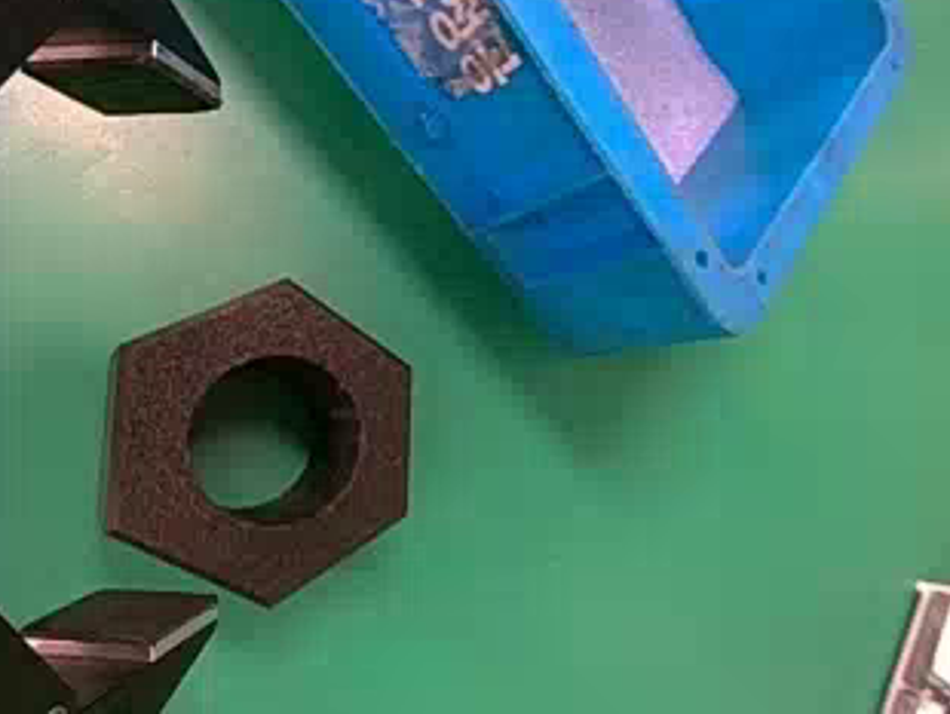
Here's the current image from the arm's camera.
If you were moving the nut at (154, 439) instead, would you move it left or right, as the camera sees it, to put it dead centre?
=> right
Would the nut at (154, 439) get closer to the centre if the camera's view shifted right?
=> no
